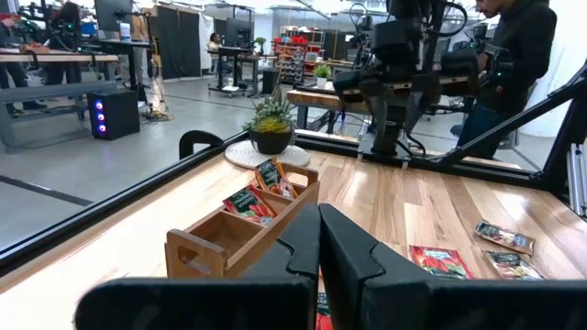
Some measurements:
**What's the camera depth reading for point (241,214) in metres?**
0.379

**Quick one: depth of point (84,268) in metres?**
0.321

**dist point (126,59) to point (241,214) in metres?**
4.448

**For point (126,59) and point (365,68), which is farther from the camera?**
point (126,59)

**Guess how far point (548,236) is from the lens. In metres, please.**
0.447

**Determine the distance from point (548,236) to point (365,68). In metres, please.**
0.377

